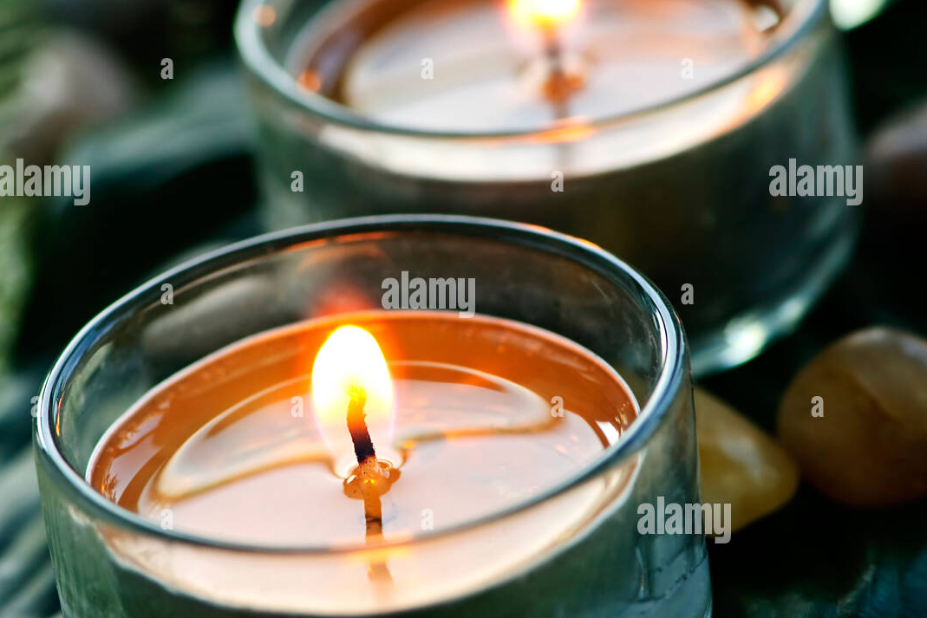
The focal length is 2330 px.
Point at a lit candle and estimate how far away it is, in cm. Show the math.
Pixel: (375, 460)
Endpoints: (42, 470), (691, 452)
Apparent size = sqrt((691 - 42)^2 + (470 - 452)^2) = 649 px
Real size: about 5.2 cm
Depth = focal length * real size / apparent size = 2330 * 5.2 / 649 = 18.7 cm
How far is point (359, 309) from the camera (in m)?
0.205
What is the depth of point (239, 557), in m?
0.163
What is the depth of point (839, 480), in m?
0.203
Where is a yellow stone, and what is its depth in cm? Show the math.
Pixel: (740, 463)
Endpoints: (695, 391), (771, 512)
Apparent size = sqrt((771 - 695)^2 + (512 - 391)^2) = 143 px
Real size: about 1.3 cm
Depth = focal length * real size / apparent size = 2330 * 1.3 / 143 = 21.2 cm
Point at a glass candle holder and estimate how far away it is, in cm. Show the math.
Pixel: (477, 558)
Endpoints: (40, 478), (694, 478)
Apparent size = 694 - 40 = 654 px
Real size: about 4.9 cm
Depth = focal length * real size / apparent size = 2330 * 4.9 / 654 = 17.5 cm
